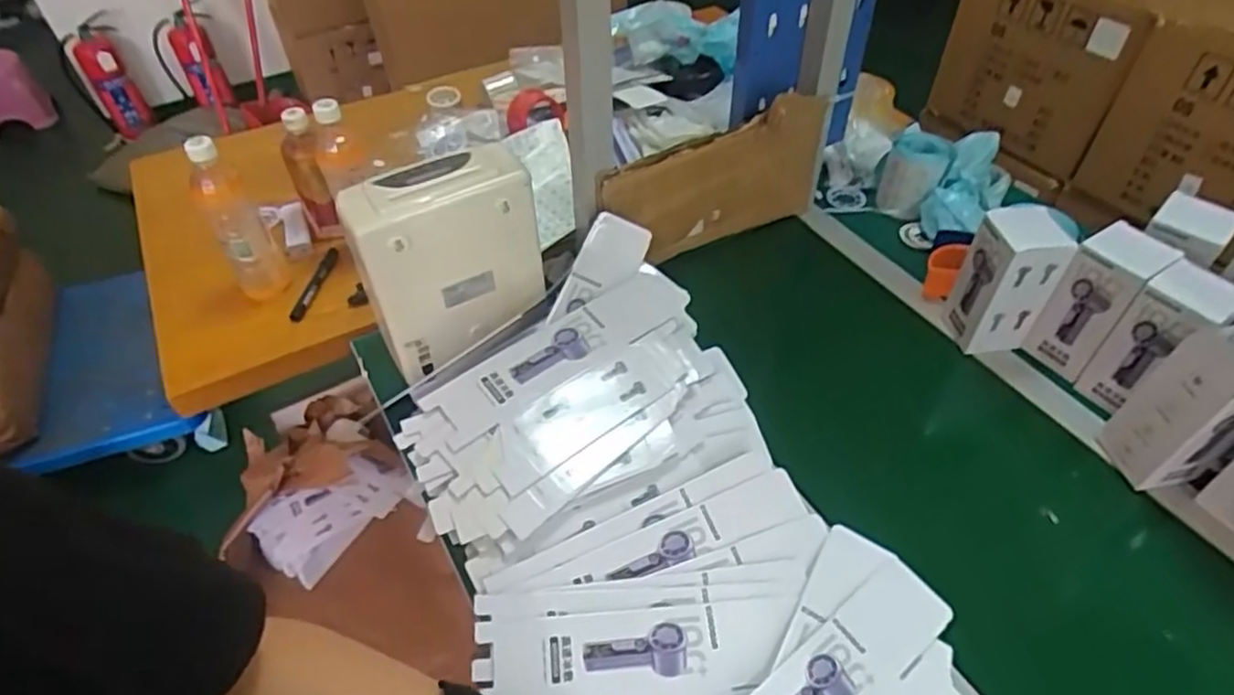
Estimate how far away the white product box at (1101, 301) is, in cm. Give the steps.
Endpoints: (1147, 234), (1036, 359)
Actual span ~ 18.8 cm
Span in pixels = sqrt((1147 - 1036)**2 + (359 - 234)**2) = 167 px
Focal length ~ 710 px
Depth = focal length * actual span / span in pixels = 710 * 18.8 / 167 = 79.9 cm
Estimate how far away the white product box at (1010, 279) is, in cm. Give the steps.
Endpoints: (1045, 206), (964, 353)
Actual span ~ 19.5 cm
Span in pixels = sqrt((1045 - 964)**2 + (353 - 206)**2) = 168 px
Depth = focal length * actual span / span in pixels = 710 * 19.5 / 168 = 82.4 cm
